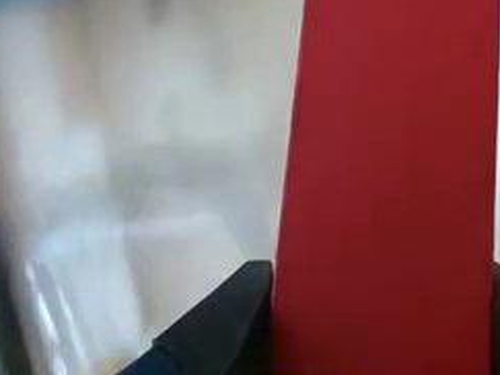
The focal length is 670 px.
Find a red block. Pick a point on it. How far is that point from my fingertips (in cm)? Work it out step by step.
Where the fingertips would meet: at (369, 293), depth ≈ 11.0 cm
Red block: at (387, 219), depth ≈ 8.8 cm
Ahead = object depth − fingertip depth = 8.8 − 11.0 = -2.2 cm
Right of the fingertips ≈ 0.0 cm
Down from the fingertips ≈ -1.3 cm
Straight-line distance = √(ahead² + right² + down²) = √((-2.2)² + 0.0² + (-1.3)²) = 2.6 cm
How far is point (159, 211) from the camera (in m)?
0.326
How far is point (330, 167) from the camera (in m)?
0.090
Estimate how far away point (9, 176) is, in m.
0.362
